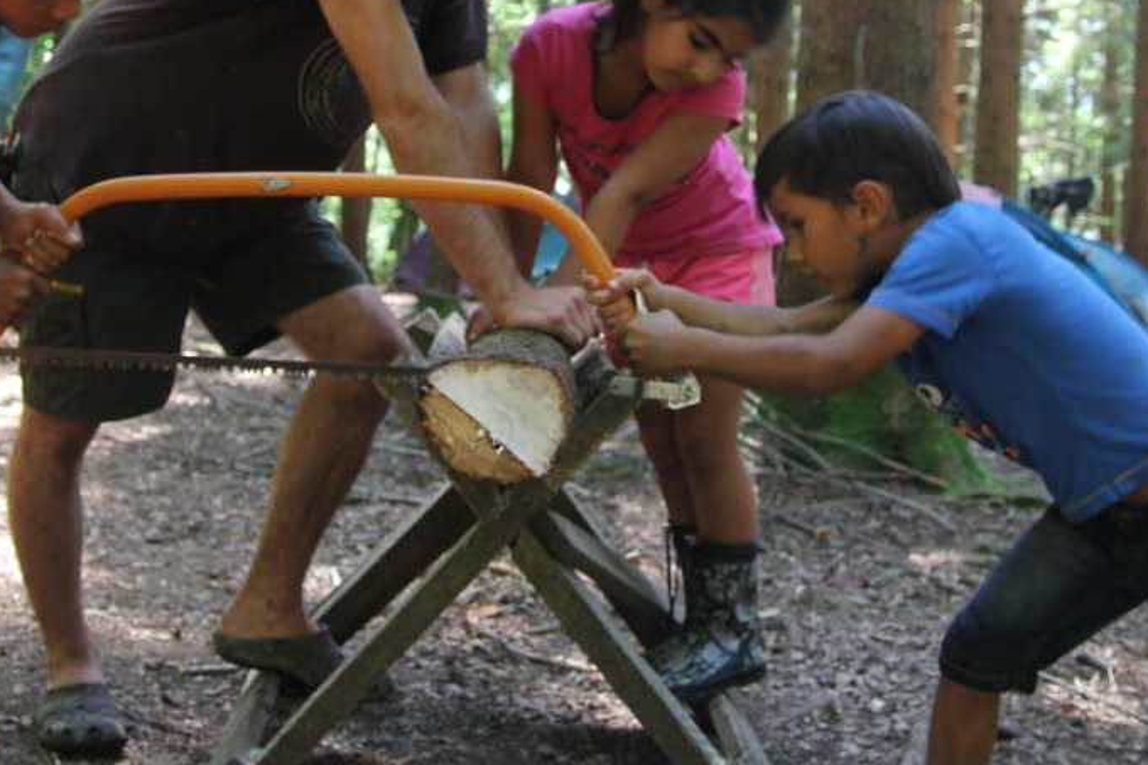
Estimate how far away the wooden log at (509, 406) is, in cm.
258.6
